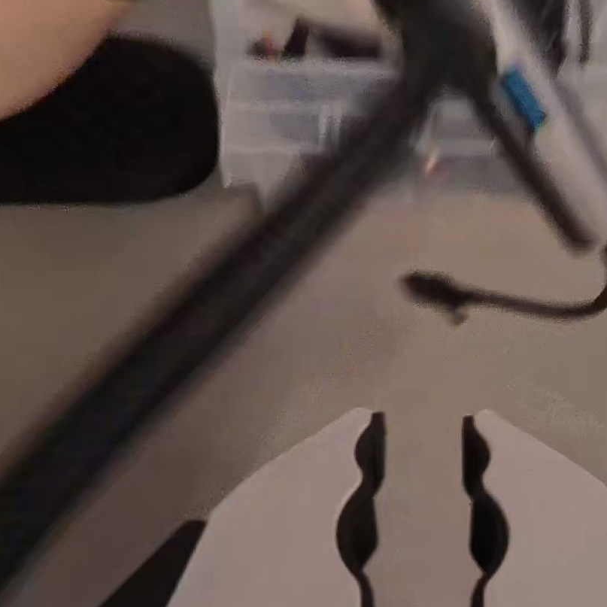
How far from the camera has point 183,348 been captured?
0.248 ft

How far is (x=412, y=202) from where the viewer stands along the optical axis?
39.9 cm

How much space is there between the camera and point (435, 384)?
12.66 inches

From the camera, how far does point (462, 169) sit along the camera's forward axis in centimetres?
37.5

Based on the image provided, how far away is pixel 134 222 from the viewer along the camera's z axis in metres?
0.395
